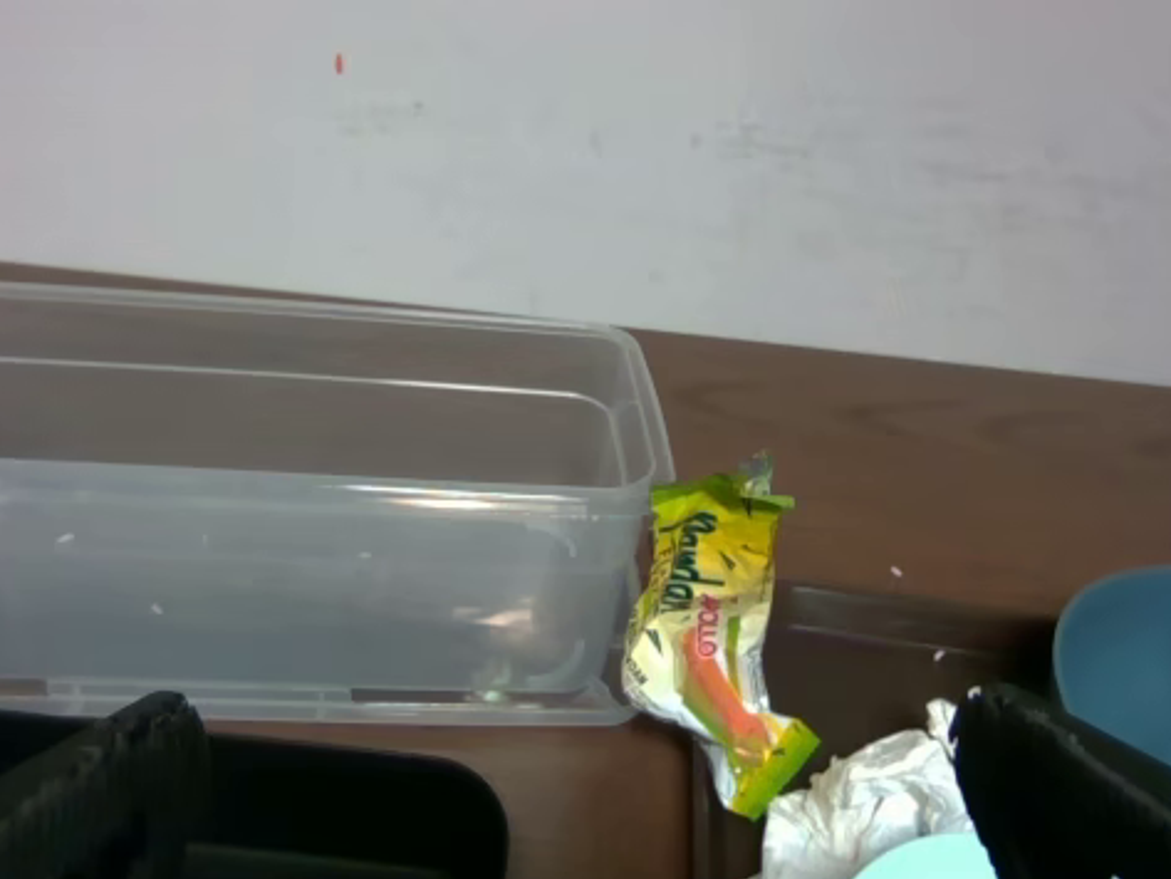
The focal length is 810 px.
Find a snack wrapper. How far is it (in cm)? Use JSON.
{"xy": [706, 632], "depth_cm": 26.6}
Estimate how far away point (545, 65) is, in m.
0.528
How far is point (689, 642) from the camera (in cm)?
26.5
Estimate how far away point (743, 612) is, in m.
0.267
